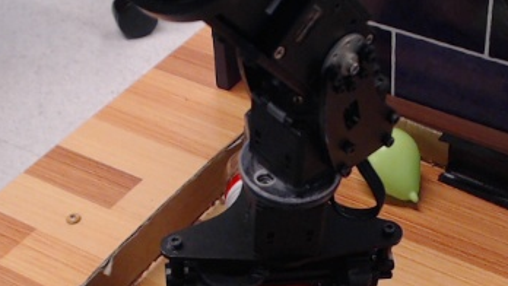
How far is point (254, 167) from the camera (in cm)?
33.6
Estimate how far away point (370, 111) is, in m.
0.312
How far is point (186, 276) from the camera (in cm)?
37.8
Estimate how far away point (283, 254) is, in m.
0.366
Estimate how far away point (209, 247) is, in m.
0.367
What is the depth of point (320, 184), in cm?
33.6
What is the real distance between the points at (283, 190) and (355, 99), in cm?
5.1
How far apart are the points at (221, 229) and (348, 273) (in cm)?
5.9
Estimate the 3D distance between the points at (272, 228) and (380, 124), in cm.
6.1
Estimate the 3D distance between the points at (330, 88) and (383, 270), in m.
0.136
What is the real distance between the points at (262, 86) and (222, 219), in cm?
8.0
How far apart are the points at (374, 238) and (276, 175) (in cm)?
6.7
